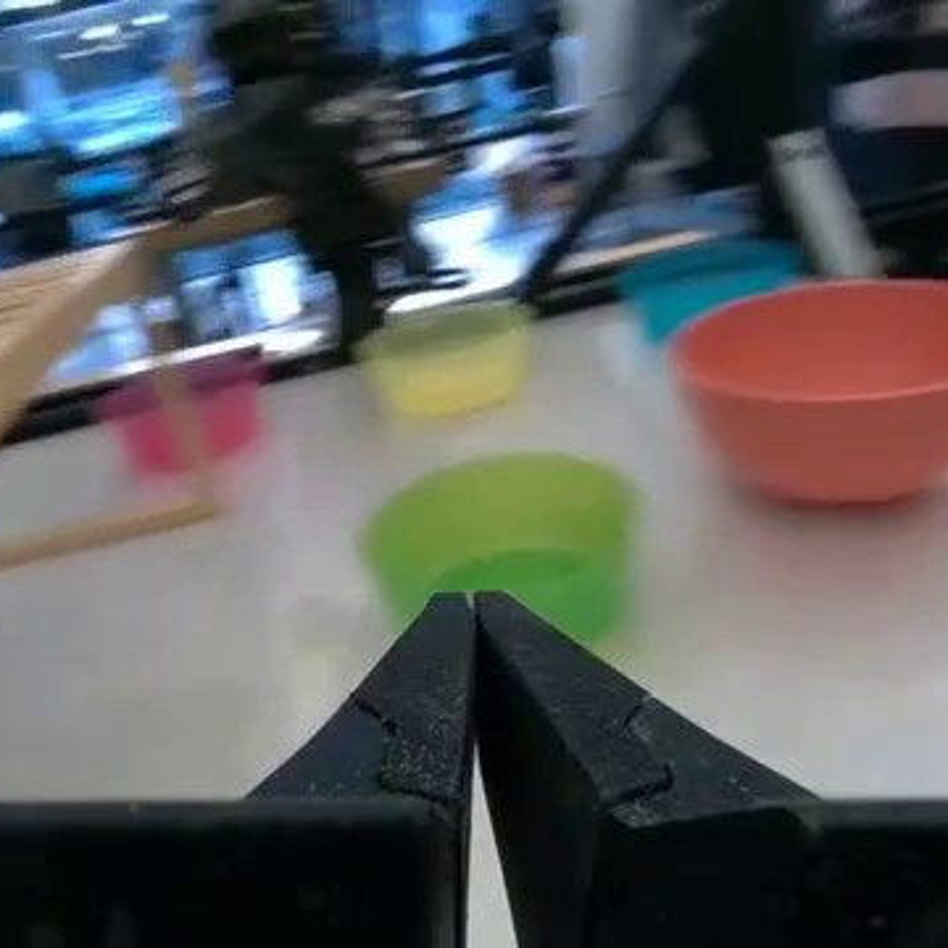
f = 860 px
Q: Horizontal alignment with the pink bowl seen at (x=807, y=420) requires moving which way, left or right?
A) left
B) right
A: B
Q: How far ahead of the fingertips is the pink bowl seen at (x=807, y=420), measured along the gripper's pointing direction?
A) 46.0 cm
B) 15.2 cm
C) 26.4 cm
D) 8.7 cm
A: C
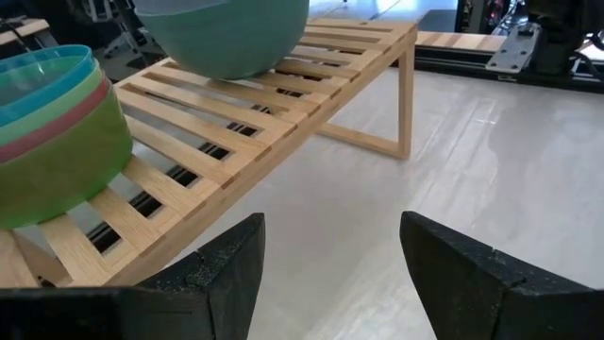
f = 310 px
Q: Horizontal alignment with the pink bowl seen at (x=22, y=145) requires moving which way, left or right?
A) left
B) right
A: A
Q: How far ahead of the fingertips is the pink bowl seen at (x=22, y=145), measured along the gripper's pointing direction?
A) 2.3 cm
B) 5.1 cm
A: B
